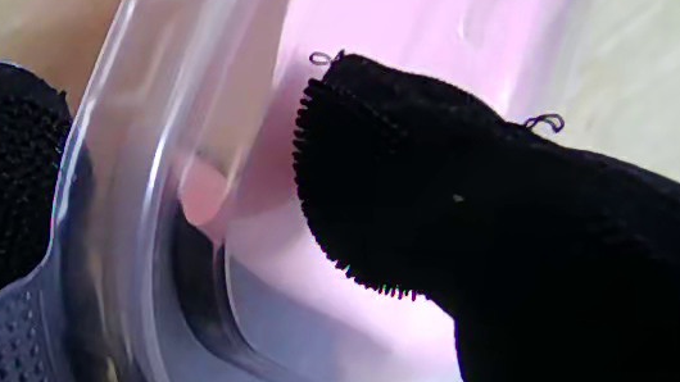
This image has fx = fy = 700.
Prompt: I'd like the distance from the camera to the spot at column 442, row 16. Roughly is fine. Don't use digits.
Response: one hundred eighty-seven millimetres

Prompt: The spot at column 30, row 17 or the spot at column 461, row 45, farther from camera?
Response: the spot at column 461, row 45

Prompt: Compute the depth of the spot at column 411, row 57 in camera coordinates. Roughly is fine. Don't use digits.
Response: one hundred eighty-five millimetres

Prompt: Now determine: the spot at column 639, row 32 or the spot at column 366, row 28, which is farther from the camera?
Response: the spot at column 639, row 32

